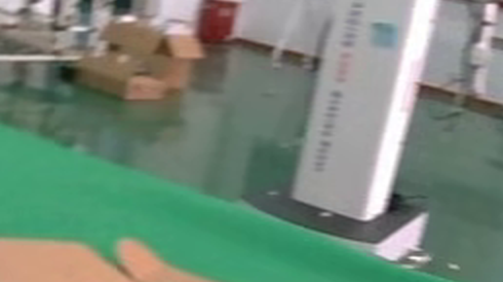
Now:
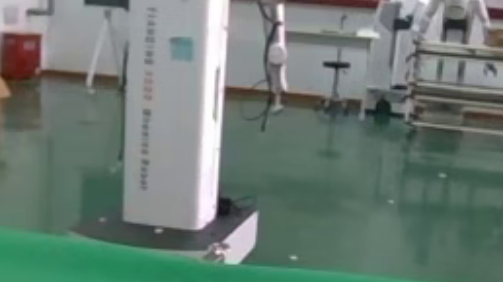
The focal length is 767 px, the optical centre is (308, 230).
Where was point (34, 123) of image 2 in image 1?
[217, 87]
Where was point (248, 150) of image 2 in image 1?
[420, 148]
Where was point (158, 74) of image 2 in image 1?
[355, 58]
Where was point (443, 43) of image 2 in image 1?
out of view
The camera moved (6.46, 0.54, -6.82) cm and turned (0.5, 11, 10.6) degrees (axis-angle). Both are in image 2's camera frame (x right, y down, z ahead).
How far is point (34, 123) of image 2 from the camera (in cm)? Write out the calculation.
Match in image 1: (217, 87)
Lens distortion: small
With the camera's turn undone = (217, 87) rotated by (-0.5, -11, -10.6) degrees = (38, 122)
Parallax in x = 38 - 34 = 4 px, too small to triangulate
Depth ≈ 560.1 cm
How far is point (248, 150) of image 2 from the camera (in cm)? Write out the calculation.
Match in image 1: (420, 148)
Lens distortion: small
With the camera's turn undone = (420, 148) rotated by (-0.5, -11, -10.6) degrees = (257, 150)
Parallax in x = 257 - 248 = 9 px, too small to triangulate
Depth ≈ 531.1 cm
